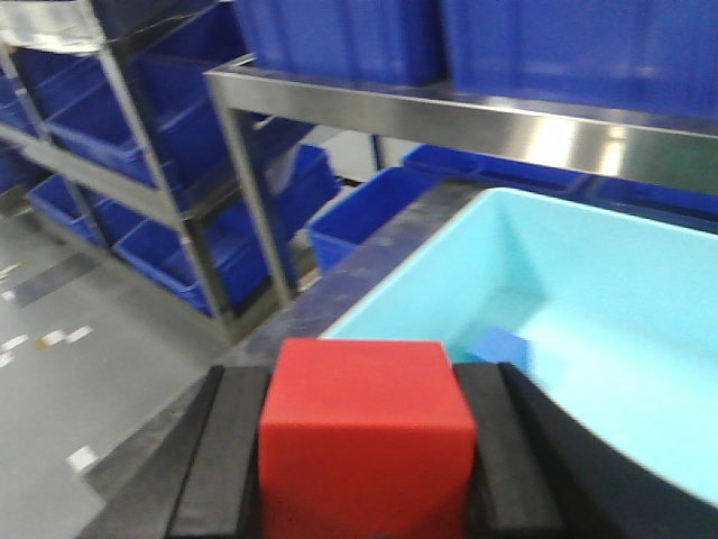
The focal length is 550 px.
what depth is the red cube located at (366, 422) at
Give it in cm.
approximately 8.4cm
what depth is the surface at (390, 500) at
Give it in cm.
approximately 8.9cm
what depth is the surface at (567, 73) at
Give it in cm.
approximately 60.3cm
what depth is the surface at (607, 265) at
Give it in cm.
approximately 42.2cm
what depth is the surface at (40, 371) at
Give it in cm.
approximately 162.8cm
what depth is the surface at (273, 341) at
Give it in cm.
approximately 50.8cm
